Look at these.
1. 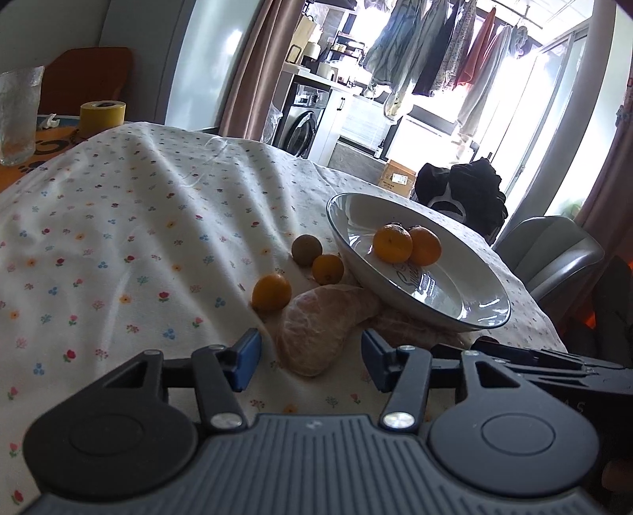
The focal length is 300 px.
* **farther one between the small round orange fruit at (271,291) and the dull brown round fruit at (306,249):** dull brown round fruit
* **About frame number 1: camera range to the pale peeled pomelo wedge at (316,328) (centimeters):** 17
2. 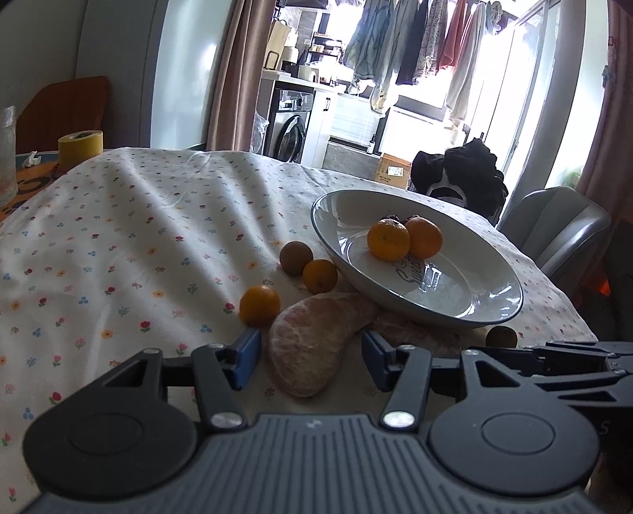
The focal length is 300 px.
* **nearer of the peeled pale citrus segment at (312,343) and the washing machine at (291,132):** peeled pale citrus segment
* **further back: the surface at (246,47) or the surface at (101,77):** surface at (246,47)
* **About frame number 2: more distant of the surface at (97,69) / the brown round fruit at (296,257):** surface at (97,69)
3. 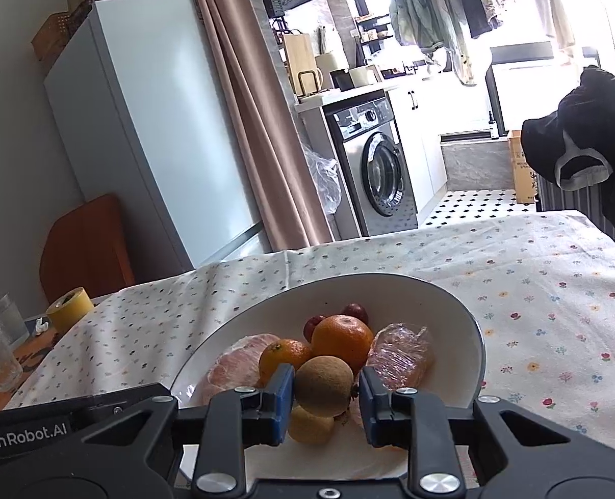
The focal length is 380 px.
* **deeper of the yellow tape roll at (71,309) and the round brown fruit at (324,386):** yellow tape roll
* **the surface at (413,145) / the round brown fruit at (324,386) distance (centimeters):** 226
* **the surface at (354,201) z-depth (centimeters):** 172
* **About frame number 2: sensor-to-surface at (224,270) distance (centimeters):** 21
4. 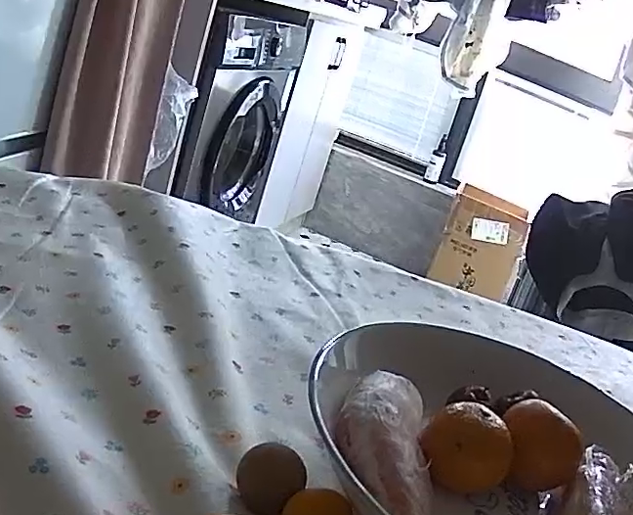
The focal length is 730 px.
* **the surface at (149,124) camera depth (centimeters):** 133
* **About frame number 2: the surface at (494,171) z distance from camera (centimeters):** 103
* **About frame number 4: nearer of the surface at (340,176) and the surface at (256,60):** surface at (256,60)
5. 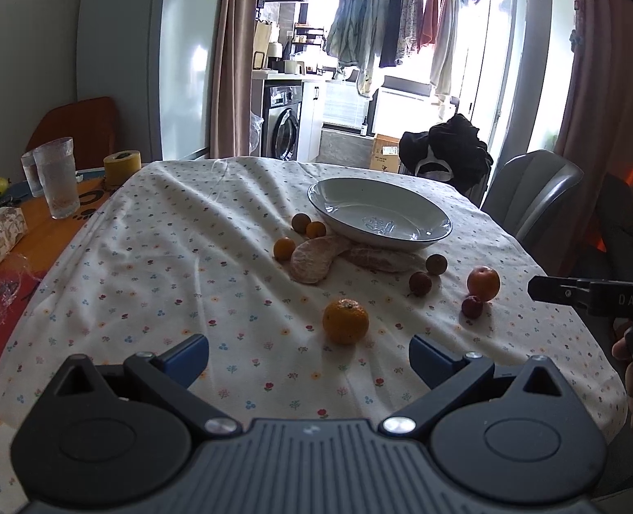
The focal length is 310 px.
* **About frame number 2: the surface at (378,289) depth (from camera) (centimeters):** 18
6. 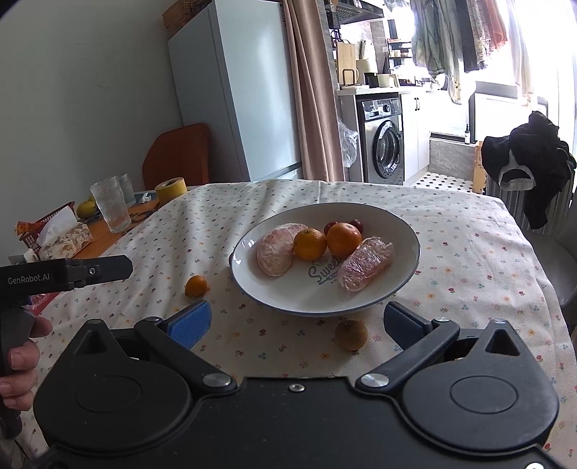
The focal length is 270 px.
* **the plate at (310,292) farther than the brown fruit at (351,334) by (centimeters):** 7
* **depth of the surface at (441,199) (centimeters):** 43
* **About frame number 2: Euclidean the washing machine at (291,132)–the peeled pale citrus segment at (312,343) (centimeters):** 183
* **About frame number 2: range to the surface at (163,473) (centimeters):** 4
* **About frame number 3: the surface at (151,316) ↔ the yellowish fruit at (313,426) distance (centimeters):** 34
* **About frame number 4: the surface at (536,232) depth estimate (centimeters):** 128
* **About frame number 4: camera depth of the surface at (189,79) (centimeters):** 162
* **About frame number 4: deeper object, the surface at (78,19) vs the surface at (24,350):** surface at (78,19)
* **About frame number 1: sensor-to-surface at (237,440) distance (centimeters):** 5
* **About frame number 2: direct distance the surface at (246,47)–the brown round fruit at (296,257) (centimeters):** 115
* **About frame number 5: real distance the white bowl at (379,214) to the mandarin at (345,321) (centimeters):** 26
